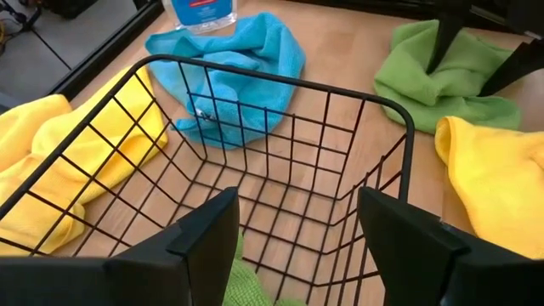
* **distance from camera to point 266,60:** 15.1 inches
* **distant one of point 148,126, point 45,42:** point 45,42
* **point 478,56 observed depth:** 12.3 inches
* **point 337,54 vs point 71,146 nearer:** point 71,146
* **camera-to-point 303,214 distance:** 10.8 inches
